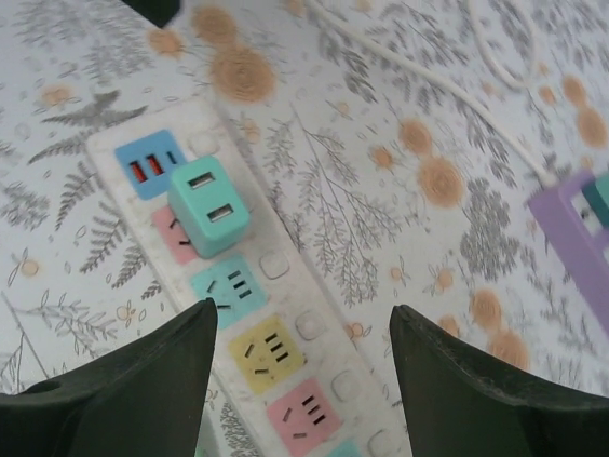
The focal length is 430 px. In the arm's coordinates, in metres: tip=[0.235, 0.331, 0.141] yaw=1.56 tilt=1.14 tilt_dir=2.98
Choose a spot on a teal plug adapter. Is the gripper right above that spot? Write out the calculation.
Teal plug adapter: at (210, 206)
Where the gripper would land: (251, 331)
Offset right in the picture ≈ -0.031 m
Offset up in the picture ≈ 0.055 m
Picture right, in the arm's axes = (cos(yaw), sin(yaw)) = (cos(1.56), sin(1.56)) = (0.011, 1.000)
Picture up, in the arm's axes = (-sin(yaw), cos(yaw)) = (-1.000, 0.011)
Move = offset right × picture right + offset up × picture up = -0.031 × (0.011, 1.000) + 0.055 × (-1.000, 0.011) = (-0.055, -0.030) m
Target = tip + move = (0.235, 0.331) + (-0.055, -0.030) = (0.180, 0.301) m
Length of the move = √((-0.055)² + (-0.030)²) = 0.063 m
Lined up (within 0.02 m)? 0.063 ≥ 0.02, so no
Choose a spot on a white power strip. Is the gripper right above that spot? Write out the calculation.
White power strip: at (316, 357)
Where the gripper would land: (251, 331)
Offset right in the picture ≈ 0.040 m
Offset up in the picture ≈ -0.014 m
Picture right, in the arm's axes = (cos(yaw), sin(yaw)) = (cos(1.56), sin(1.56)) = (0.011, 1.000)
Picture up, in the arm's axes = (-sin(yaw), cos(yaw)) = (-1.000, 0.011)
Move = offset right × picture right + offset up × picture up = 0.040 × (0.011, 1.000) + (-0.014) × (-1.000, 0.011) = (0.014, 0.040) m
Target = tip + move = (0.235, 0.331) + (0.014, 0.040) = (0.249, 0.371) m
Length of the move = √(0.014² + 0.040²) = 0.042 m
Lined up (within 0.02 m)? 0.042 ≥ 0.02, so no
